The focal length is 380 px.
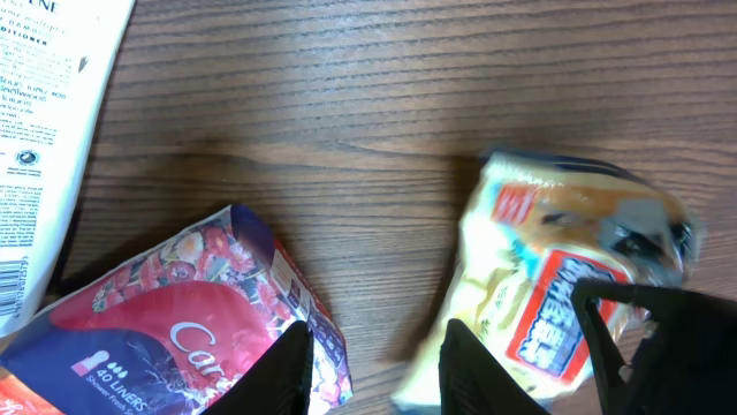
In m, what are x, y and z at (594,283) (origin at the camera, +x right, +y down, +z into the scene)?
(0.114, 0.038, 0.188)

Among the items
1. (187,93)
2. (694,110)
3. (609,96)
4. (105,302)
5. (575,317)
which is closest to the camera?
(105,302)

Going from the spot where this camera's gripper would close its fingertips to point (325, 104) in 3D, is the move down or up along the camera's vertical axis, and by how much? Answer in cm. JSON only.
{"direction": "up", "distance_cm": 9.2}

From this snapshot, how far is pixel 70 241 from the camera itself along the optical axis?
198mm

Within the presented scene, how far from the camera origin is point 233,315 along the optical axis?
172 millimetres

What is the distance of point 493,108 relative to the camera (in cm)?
23.4

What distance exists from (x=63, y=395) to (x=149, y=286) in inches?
2.59

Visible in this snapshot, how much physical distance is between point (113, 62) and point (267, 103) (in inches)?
2.79

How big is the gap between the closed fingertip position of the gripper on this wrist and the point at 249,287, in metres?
0.094

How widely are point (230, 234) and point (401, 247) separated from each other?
4.69 inches

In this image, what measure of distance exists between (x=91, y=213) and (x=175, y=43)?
0.328 ft

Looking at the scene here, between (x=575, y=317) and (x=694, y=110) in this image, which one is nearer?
(x=575, y=317)

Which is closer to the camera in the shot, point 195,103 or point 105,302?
point 105,302

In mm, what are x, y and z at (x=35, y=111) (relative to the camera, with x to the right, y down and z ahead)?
(-136, -39, 150)

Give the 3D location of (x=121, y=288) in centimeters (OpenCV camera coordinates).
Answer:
(-10.9, 3.5, 16.2)

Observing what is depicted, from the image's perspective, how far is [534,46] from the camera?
0.227m

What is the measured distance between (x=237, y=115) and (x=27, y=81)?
8.3cm

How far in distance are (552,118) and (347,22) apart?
0.480 ft

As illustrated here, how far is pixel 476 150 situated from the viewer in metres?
0.240

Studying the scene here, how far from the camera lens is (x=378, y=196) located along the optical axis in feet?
0.767

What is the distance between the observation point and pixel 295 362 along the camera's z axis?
75mm

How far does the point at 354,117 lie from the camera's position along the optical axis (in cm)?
21.4

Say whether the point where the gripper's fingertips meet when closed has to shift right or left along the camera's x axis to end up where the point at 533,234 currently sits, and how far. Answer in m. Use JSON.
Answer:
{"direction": "right", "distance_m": 0.092}

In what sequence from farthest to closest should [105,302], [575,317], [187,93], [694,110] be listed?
[694,110] > [575,317] > [187,93] > [105,302]

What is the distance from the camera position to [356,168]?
225 mm

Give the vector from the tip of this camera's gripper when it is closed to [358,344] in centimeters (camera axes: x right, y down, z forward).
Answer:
(-0.7, 6.3, 17.2)

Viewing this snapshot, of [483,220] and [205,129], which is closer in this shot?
[205,129]
